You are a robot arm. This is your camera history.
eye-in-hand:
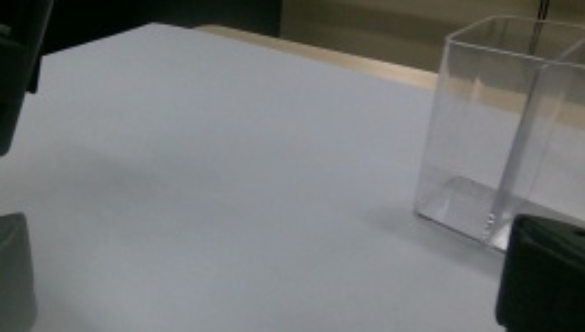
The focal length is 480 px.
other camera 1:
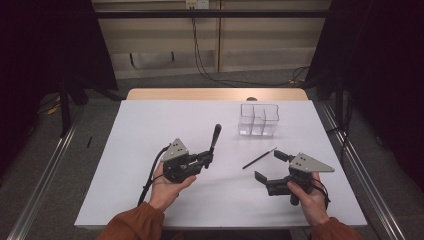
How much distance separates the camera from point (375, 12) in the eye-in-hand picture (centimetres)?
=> 161.0 cm
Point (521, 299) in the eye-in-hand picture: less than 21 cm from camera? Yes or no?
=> yes
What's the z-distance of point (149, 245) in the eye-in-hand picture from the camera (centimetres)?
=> 25.6 cm
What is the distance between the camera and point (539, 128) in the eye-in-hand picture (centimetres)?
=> 22.7 cm
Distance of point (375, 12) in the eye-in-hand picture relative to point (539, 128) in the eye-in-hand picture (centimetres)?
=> 146.6 cm
